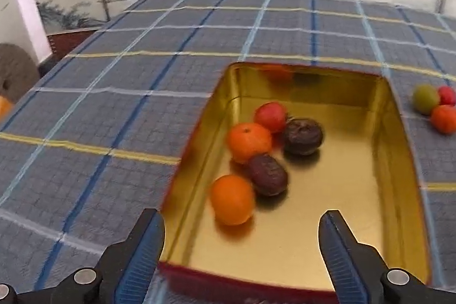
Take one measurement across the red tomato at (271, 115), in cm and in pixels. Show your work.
True size ~ 3.1 cm
Edges: (258, 107), (285, 124)
Apparent size = sqrt((285 - 258)**2 + (124 - 107)**2) = 32 px
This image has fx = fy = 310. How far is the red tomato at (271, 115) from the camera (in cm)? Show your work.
Distance from the camera = focal length * true size / apparent size = 310 * 3.1 / 32 = 30.0 cm
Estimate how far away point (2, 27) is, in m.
1.259
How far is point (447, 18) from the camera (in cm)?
59.8
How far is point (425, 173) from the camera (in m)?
0.263
